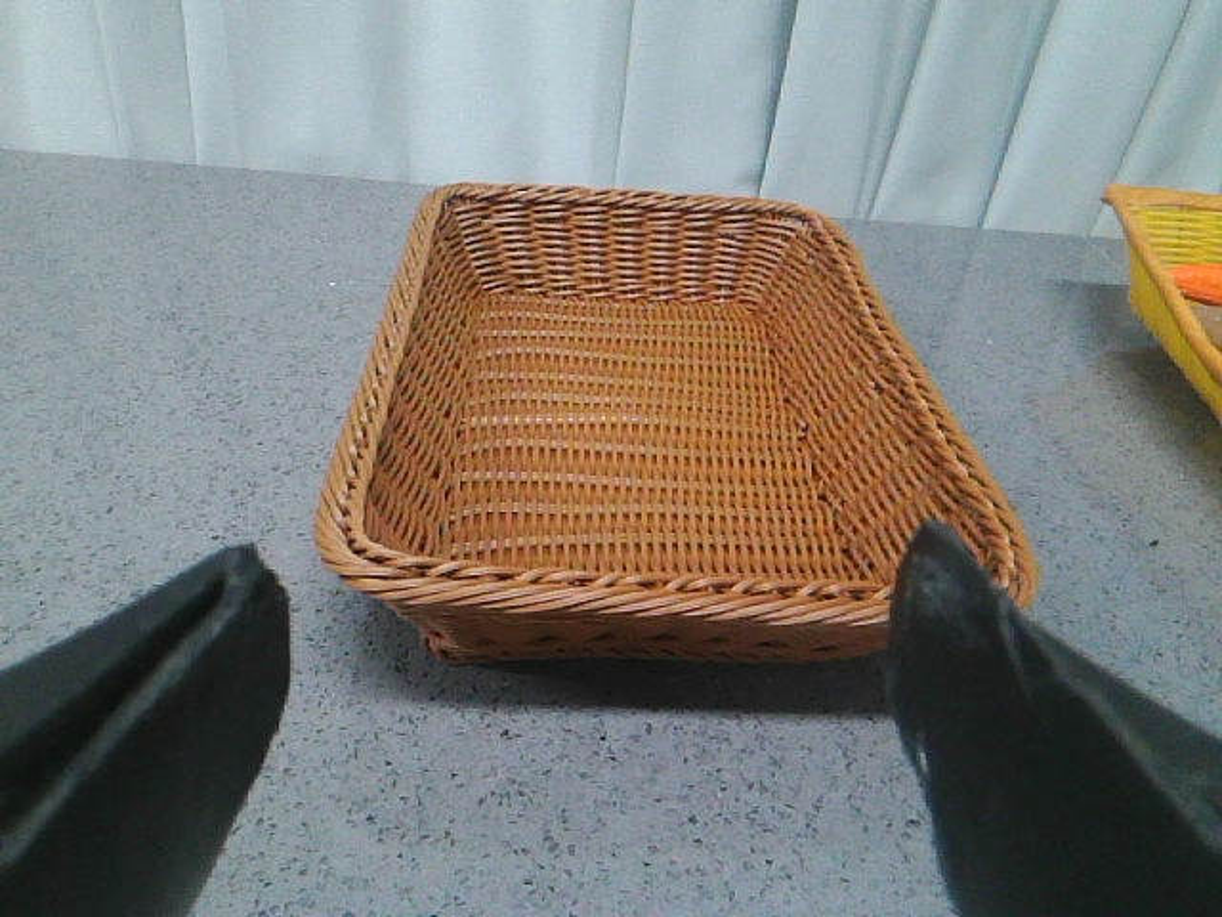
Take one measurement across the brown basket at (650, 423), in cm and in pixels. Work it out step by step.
Real span ~ 24.1 cm
Edge pixels: (347, 421), (958, 424)
Span in the image = sqrt((958 - 347)**2 + (424 - 421)**2) = 611 px
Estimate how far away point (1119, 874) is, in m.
0.069
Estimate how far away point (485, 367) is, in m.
0.490
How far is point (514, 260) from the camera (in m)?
0.559
